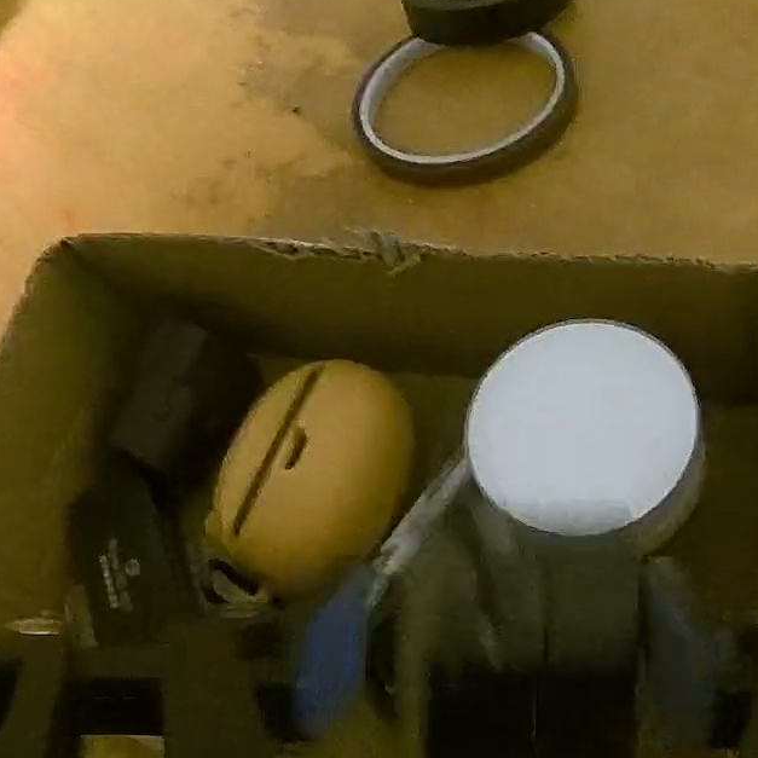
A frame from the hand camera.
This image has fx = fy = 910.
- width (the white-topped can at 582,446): 5 centimeters
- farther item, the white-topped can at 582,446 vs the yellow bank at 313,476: The yellow bank
